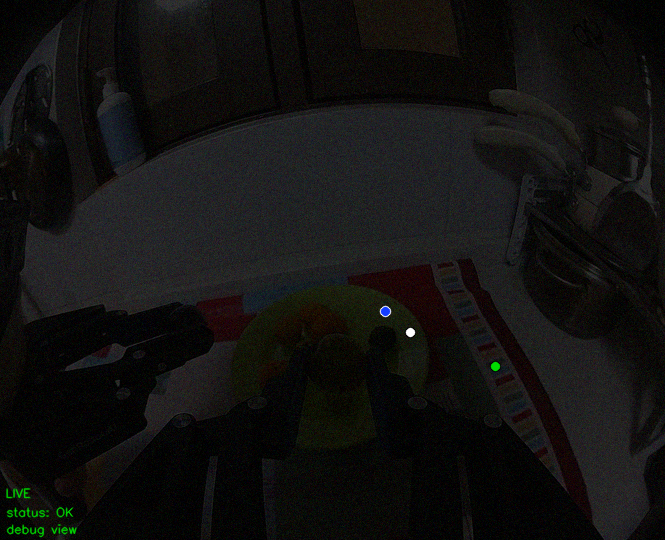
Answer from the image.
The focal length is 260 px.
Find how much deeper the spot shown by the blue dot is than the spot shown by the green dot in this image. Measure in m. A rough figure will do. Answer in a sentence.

With the spot shown by the green dot set to zero depth, the spot shown by the blue dot sits at 0.07 meters.

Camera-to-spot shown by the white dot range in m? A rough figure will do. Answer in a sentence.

The camera is separated from the spot shown by the white dot by 0.28 meters.

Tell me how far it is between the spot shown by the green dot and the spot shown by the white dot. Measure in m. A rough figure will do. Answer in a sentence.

distance from the spot shown by the green dot to the spot shown by the white dot is roughly 0.11 meters

